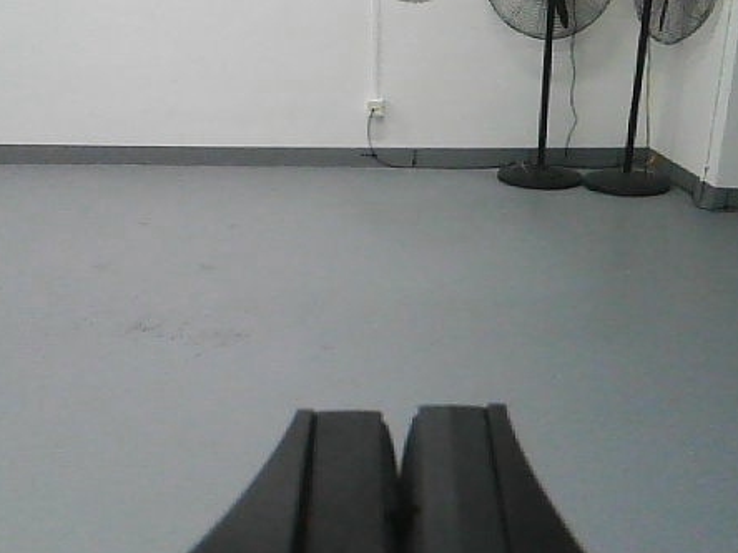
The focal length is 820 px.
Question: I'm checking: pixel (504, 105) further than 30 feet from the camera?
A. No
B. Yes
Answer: A. No

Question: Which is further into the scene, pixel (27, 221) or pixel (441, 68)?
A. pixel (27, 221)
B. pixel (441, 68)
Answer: B. pixel (441, 68)

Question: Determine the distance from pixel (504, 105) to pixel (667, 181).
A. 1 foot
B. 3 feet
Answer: B. 3 feet

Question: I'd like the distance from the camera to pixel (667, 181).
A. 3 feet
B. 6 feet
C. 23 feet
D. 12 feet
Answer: D. 12 feet

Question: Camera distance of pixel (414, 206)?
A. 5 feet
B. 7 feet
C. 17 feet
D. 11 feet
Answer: D. 11 feet

